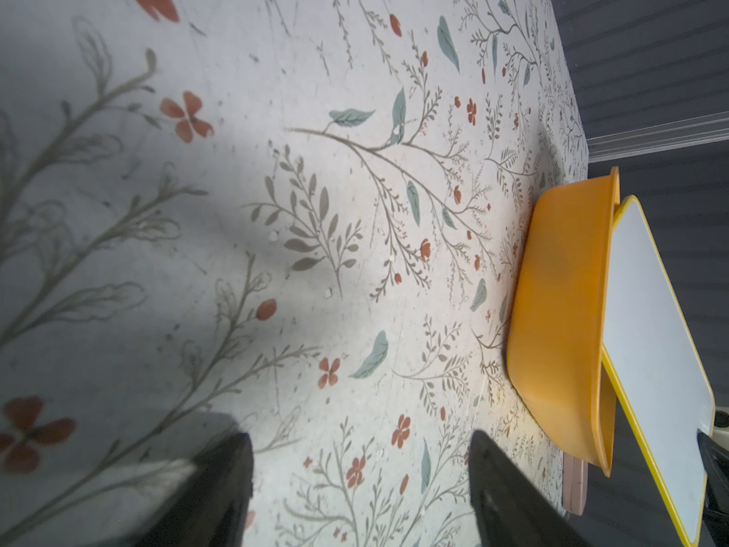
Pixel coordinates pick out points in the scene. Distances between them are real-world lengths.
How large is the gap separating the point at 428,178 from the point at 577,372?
0.604ft

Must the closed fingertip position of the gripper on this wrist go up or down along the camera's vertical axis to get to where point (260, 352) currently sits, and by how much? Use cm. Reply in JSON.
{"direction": "up", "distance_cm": 2.6}

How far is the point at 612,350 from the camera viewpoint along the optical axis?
257 mm

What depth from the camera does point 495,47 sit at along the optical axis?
0.807 feet

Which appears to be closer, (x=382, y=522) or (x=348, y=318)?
(x=348, y=318)

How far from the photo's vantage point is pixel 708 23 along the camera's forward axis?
0.428 metres

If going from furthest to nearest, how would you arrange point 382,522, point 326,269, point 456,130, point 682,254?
point 682,254 → point 456,130 → point 382,522 → point 326,269

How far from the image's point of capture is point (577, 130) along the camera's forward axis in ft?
1.838

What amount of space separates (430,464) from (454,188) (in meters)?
0.163

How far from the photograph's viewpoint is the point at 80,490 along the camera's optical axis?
0.218 feet

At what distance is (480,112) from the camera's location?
0.746 feet

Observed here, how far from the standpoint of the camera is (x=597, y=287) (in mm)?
239

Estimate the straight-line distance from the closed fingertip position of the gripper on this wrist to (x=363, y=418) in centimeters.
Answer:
4.6

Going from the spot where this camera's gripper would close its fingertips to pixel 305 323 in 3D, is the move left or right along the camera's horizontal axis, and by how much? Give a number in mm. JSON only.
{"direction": "left", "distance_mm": 20}

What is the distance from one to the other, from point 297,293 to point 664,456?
15.30 inches

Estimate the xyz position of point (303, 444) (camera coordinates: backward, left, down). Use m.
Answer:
(-0.114, 0.023, 0.060)

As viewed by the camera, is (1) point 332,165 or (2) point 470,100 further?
(2) point 470,100

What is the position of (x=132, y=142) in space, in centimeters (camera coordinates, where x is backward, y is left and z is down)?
(-7.1, 5.5, -2.9)

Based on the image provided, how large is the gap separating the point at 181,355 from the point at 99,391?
0.018 meters

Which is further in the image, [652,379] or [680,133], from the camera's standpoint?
[680,133]

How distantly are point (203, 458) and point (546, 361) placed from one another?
25.7cm

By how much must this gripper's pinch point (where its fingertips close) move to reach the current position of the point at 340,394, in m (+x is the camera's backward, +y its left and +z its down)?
(-0.032, 0.008, -0.003)

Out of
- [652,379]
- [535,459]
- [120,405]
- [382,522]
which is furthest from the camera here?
[535,459]

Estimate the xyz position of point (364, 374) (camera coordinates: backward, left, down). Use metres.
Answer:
(-0.139, 0.000, 0.043)

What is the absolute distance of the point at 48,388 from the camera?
62mm

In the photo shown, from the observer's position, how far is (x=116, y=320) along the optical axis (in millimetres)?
70

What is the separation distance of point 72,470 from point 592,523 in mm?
902
